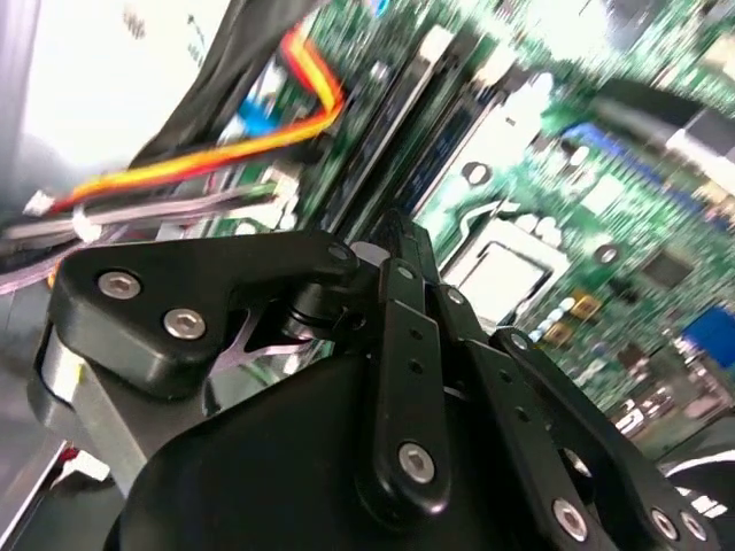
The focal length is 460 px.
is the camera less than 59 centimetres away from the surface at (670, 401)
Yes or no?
yes
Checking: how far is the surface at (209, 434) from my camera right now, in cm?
Roughly 6.3 centimetres.
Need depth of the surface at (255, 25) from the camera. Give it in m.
Around 0.093 metres.
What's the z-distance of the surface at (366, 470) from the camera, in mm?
I'd say 63 millimetres.
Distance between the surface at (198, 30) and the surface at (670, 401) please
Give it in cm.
That's roughly 27.4 centimetres.
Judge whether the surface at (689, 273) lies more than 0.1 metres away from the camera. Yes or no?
yes
